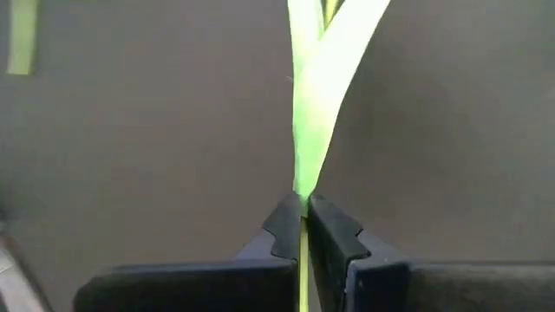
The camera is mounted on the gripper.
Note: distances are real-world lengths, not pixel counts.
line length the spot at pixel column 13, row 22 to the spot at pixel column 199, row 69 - 20.1 centimetres
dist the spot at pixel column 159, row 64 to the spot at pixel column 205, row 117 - 5.3 centimetres
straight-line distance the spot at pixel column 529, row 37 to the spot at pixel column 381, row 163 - 8.5 centimetres
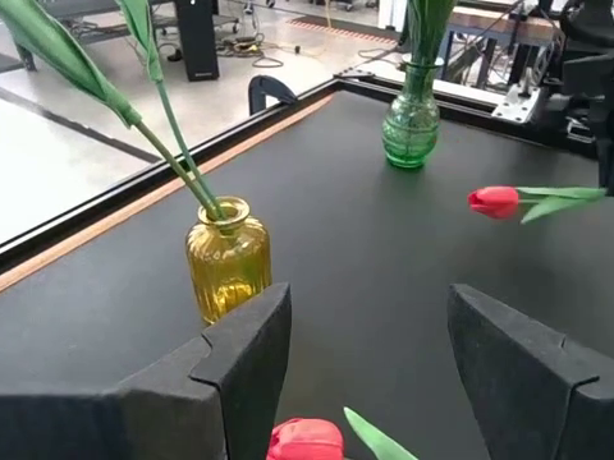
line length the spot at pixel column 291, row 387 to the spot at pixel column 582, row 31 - 55.8 centimetres
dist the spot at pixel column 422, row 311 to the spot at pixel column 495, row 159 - 33.3 centimetres
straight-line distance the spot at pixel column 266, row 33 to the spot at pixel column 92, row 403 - 563.5 centimetres
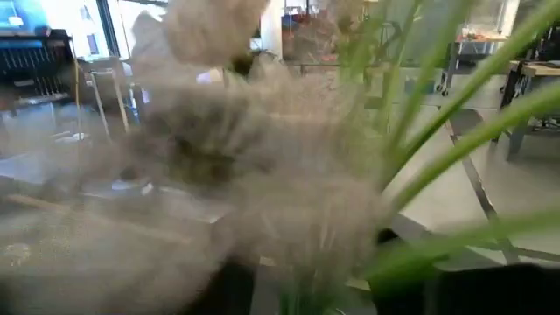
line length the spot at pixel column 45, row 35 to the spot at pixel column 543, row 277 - 253.7 centimetres
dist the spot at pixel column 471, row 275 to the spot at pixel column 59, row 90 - 251.6 centimetres
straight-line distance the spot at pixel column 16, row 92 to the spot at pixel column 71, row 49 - 44.9 centimetres
